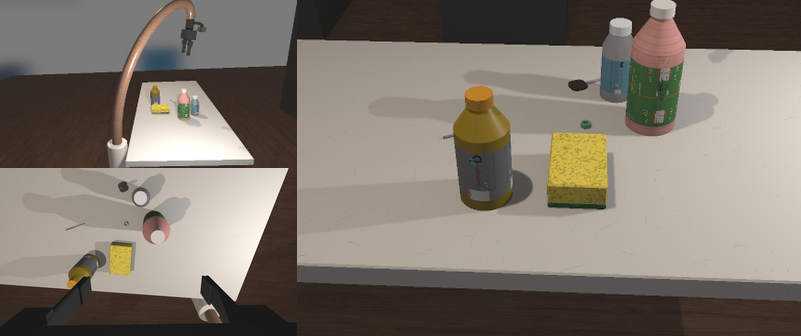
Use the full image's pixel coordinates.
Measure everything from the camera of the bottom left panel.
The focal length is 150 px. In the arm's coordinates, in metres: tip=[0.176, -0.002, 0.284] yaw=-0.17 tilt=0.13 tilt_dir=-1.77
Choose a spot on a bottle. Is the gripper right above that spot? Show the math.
Bottle: pixel (155, 227)
Going straight down, the gripper lands at: (146, 227)
Gap right in the picture ≈ 0.021 m
Gap up in the picture ≈ 0.004 m
Picture right, in the arm's axes = (cos(yaw), sin(yaw)) = (cos(-0.17), sin(-0.17)) = (0.986, -0.169)
Picture up, in the arm's axes = (-sin(yaw), cos(yaw)) = (0.169, 0.986)
Move = gap right × picture right + gap up × picture up = 0.021 × (0.986, -0.169) + 0.004 × (0.169, 0.986) = (0.021, 0.000) m
Goal = tip + move = (0.176, -0.002) + (0.021, 0.000) = (0.197, -0.002) m
Distance to move = √(0.021² + 0.000²) = 0.021 m
Lined up (within 0.02 m)? 0.021 ≥ 0.02, so no
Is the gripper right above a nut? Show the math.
Nut: pixel (126, 222)
Going straight down, the gripper lands at: (146, 227)
Gap right in the picture ≈ -0.064 m
Gap up in the picture ≈ -0.013 m, after correcting for the viewing angle (in raw pixels, the point is above the landing spot)
Picture right, in the arm's axes = (cos(yaw), sin(yaw)) = (cos(-0.17), sin(-0.17)) = (0.986, -0.169)
Picture up, in the arm's axes = (-sin(yaw), cos(yaw)) = (0.169, 0.986)
Move = gap right × picture right + gap up × picture up = -0.064 × (0.986, -0.169) + (-0.013) × (0.169, 0.986) = (-0.065, -0.002) m
Goal = tip + move = (0.176, -0.002) + (-0.065, -0.002) = (0.111, -0.004) m
Distance to move = √((-0.065)² + (-0.002)²) = 0.065 m
Lined up (within 0.02 m)? 0.065 ≥ 0.02, so no
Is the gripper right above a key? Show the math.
Key: pixel (125, 186)
Going straight down, the gripper lands at: (146, 227)
Gap right in the picture ≈ -0.060 m
Gap up in the picture ≈ 0.091 m
Picture right, in the arm's axes = (cos(yaw), sin(yaw)) = (cos(-0.17), sin(-0.17)) = (0.986, -0.169)
Picture up, in the arm's axes = (-sin(yaw), cos(yaw)) = (0.169, 0.986)
Move = gap right × picture right + gap up × picture up = -0.060 × (0.986, -0.169) + 0.091 × (0.169, 0.986) = (-0.044, 0.100) m
Goal = tip + move = (0.176, -0.002) + (-0.044, 0.100) = (0.132, 0.098) m
Distance to move = √((-0.044)² + 0.100²) = 0.109 m
Lined up (within 0.02 m)? 0.109 ≥ 0.02, so no
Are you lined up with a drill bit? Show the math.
Drill bit: pixel (74, 226)
Going straight down, the gripper lands at: (146, 227)
Gap right in the picture ≈ -0.226 m
Gap up in the picture ≈ -0.027 m
Picture right, in the arm's axes = (cos(yaw), sin(yaw)) = (cos(-0.17), sin(-0.17)) = (0.986, -0.169)
Picture up, in the arm's axes = (-sin(yaw), cos(yaw)) = (0.169, 0.986)
Move = gap right × picture right + gap up × picture up = -0.226 × (0.986, -0.169) + (-0.027) × (0.169, 0.986) = (-0.227, 0.012) m
Goal = tip + move = (0.176, -0.002) + (-0.227, 0.012) = (-0.051, 0.010) m
Distance to move = √((-0.227)² + 0.012²) = 0.227 m
Lined up (within 0.02 m)? 0.227 ≥ 0.02, so no
